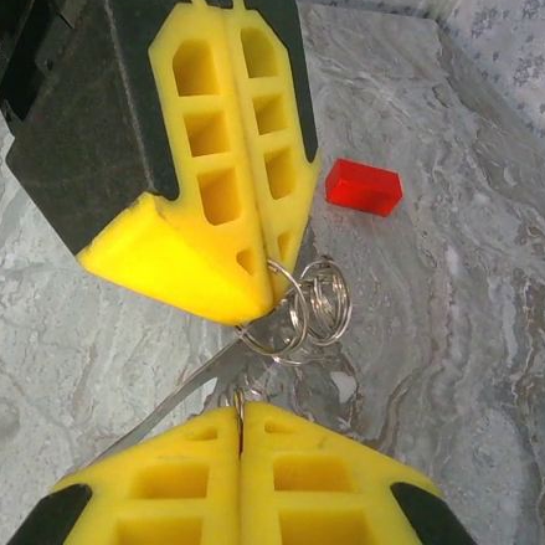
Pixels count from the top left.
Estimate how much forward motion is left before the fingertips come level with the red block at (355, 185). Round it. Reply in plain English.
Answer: Around 33cm to go.
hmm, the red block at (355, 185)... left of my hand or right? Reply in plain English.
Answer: Right.
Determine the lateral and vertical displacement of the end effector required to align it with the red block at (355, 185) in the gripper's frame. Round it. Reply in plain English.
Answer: It's 10cm to the right and 6cm down in the gripper's frame.
